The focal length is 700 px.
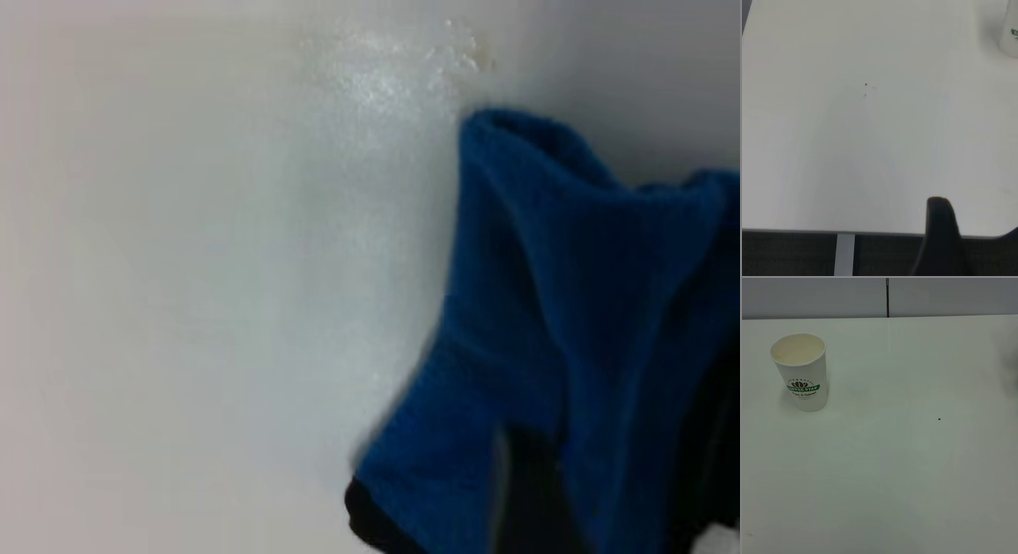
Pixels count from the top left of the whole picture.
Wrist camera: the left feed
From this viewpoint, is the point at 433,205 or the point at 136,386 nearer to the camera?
the point at 433,205

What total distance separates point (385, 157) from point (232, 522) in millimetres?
116

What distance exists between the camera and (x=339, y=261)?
0.168 m

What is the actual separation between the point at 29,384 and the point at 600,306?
14.5cm

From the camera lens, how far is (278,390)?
0.184 m

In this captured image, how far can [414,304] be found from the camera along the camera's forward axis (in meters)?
0.172

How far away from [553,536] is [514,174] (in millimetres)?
82

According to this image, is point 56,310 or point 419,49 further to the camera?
point 56,310

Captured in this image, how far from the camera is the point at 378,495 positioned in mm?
187

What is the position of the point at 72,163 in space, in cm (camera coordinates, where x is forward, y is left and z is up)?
(16.0, 6.6, 2.7)

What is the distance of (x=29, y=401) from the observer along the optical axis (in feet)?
0.619

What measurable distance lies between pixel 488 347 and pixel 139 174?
0.296 ft

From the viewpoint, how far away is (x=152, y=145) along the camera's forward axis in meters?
0.157

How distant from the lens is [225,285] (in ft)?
0.563

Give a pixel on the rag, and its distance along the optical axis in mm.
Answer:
[578,335], 159 mm

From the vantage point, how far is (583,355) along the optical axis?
0.160 meters

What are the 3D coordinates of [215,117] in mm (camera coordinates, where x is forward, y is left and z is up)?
(154, 32, 36)
